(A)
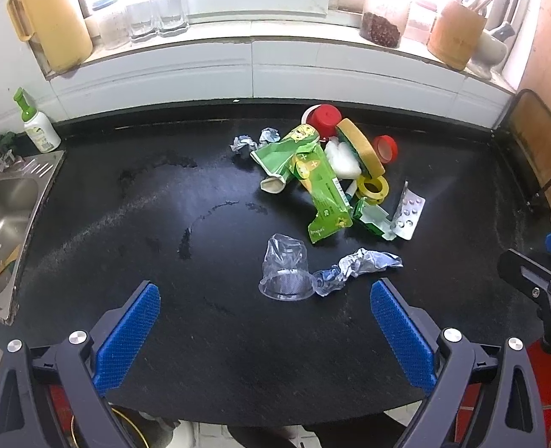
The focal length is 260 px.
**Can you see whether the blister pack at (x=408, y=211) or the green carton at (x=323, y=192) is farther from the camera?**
blister pack

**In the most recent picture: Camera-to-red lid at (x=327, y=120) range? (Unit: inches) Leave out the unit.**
16.8

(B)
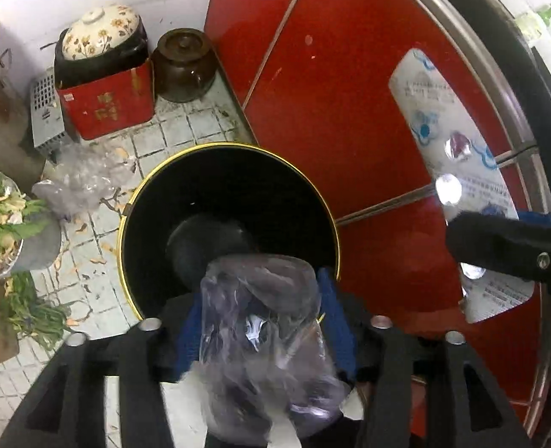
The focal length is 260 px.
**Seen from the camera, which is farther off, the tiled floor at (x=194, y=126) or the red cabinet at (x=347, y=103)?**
tiled floor

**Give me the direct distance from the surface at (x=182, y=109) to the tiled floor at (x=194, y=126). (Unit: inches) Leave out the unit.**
3.2

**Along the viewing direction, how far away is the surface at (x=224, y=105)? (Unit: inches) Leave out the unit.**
32.4

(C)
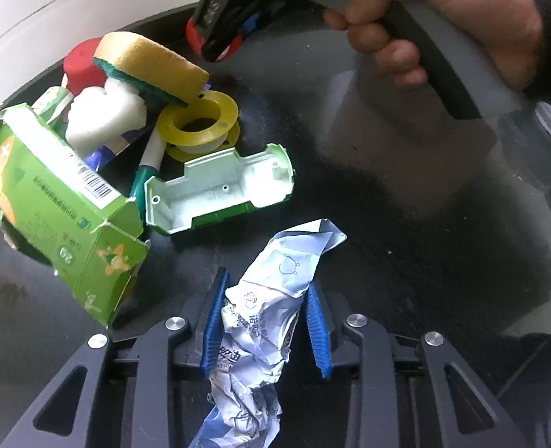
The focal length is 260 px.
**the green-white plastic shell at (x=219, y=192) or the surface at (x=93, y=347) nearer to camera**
surface at (x=93, y=347)

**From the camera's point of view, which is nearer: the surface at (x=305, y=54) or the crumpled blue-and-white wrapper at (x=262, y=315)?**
crumpled blue-and-white wrapper at (x=262, y=315)

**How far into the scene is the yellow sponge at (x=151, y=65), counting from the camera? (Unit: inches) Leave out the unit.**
4.2

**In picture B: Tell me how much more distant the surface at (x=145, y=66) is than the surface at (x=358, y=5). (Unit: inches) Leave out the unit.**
10.1

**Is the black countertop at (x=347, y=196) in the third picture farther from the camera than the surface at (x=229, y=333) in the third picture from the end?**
No

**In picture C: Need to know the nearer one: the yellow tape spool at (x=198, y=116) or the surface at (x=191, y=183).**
surface at (x=191, y=183)

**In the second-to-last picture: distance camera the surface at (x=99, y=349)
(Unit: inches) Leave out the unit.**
2.5

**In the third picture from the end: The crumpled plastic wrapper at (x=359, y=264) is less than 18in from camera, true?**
Yes

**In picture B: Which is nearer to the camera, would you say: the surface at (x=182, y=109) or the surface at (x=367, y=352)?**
surface at (x=367, y=352)

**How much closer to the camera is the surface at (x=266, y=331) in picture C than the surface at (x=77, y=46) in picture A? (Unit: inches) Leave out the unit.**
8.1

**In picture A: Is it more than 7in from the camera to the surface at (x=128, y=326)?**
No

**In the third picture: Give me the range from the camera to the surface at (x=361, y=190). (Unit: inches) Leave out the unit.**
6.4

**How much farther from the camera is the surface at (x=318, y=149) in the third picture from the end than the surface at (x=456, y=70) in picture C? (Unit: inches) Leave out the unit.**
10.4

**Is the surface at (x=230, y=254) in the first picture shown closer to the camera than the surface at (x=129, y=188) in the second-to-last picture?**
Yes

